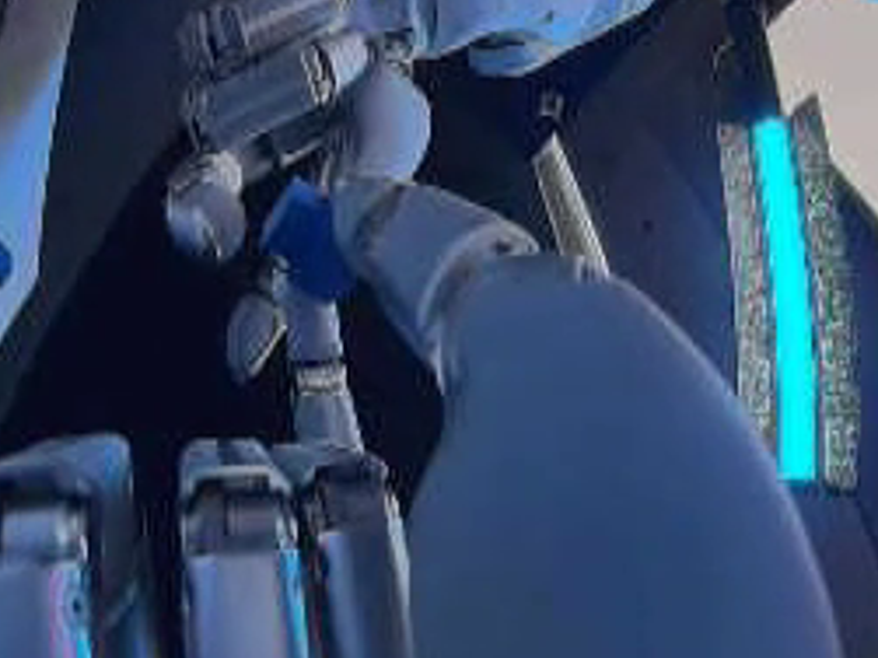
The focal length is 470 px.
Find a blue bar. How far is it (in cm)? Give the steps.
Location: (774, 169)
Edges: (774, 119), (803, 482)
Span in the image = √((803 − 774)² + (482 − 119)²) = 364 px
True span ≈ 34.7 cm
Depth = focal length × true span ÷ span in the image = 470 × 34.7 ÷ 364 = 44.8 cm
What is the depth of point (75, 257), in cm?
32.5
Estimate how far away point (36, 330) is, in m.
0.291
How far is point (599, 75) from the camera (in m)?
2.456
